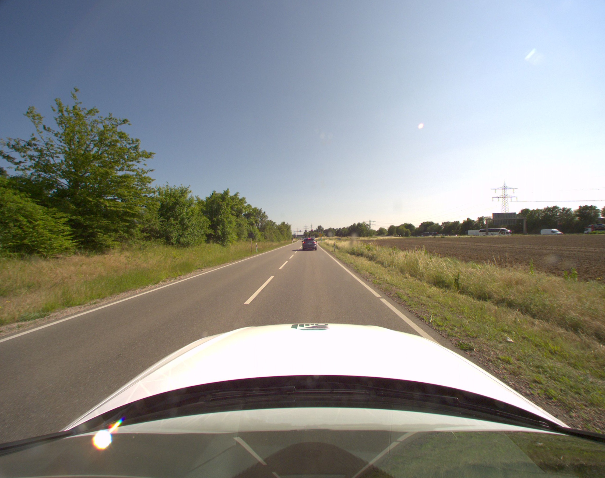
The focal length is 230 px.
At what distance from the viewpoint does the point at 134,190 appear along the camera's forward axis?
11916mm

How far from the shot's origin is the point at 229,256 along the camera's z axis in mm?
17322

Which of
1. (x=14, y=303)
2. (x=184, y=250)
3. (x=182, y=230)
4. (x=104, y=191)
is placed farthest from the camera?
(x=182, y=230)

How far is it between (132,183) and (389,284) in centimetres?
1163

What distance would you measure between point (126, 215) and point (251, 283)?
31.1 feet

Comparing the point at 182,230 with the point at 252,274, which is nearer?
the point at 252,274

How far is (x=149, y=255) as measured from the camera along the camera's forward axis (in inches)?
508

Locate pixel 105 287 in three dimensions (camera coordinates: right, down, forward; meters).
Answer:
(-6.17, 1.50, 6.95)

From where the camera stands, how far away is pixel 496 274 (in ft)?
21.6

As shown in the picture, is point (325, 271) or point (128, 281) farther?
point (325, 271)

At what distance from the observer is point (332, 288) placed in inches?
267

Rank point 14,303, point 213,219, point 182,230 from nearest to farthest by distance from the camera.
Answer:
point 14,303 < point 182,230 < point 213,219

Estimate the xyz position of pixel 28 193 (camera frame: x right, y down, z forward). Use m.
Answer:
(-10.60, -1.64, 8.62)

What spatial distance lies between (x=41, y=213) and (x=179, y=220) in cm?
966

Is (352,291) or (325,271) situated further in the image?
(325,271)

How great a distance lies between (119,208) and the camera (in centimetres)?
1251

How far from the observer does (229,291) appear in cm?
670

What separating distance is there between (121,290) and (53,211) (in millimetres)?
5067

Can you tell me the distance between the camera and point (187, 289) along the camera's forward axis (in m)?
6.96

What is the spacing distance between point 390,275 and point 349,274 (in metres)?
1.63

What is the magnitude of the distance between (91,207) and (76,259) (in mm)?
2456

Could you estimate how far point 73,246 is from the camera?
9.32 meters

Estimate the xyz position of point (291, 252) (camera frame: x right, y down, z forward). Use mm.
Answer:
(-1686, 1584, 24787)
